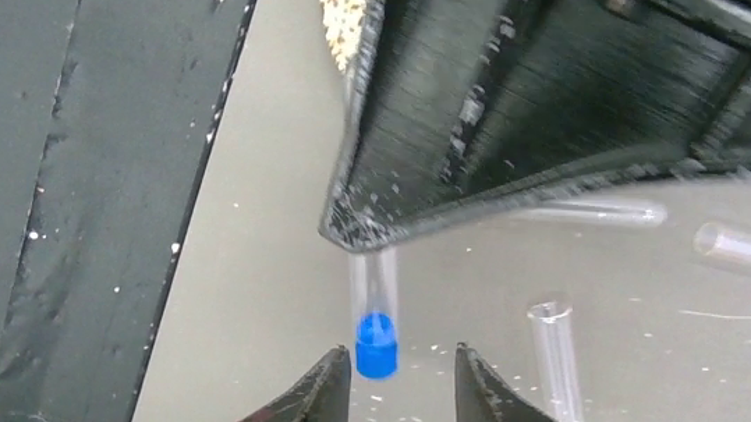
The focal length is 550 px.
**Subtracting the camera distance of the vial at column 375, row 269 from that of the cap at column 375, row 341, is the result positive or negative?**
negative

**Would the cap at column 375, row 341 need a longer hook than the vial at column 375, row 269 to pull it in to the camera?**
no

